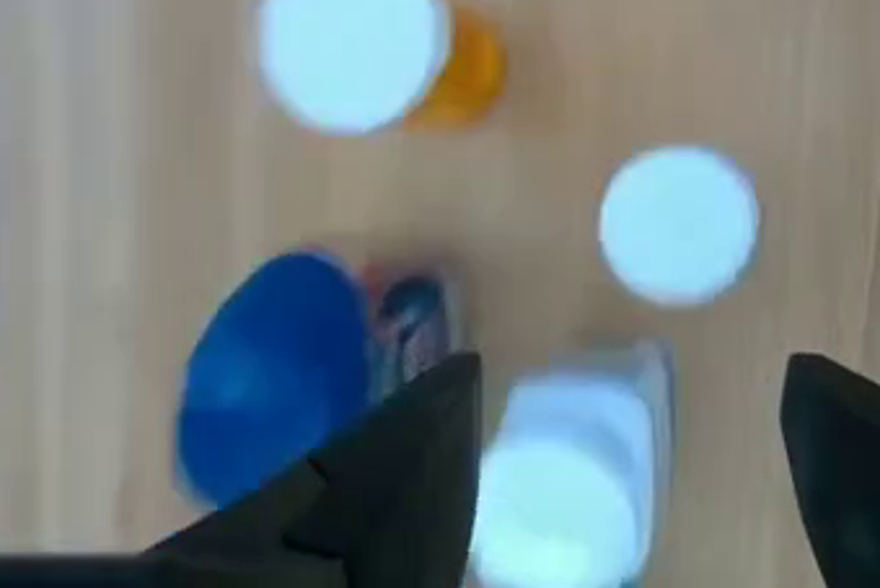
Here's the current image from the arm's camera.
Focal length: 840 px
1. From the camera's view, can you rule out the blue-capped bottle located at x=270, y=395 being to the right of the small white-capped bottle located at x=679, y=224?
Yes.
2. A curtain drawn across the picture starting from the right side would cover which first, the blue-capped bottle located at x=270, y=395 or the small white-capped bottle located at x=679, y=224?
The small white-capped bottle.
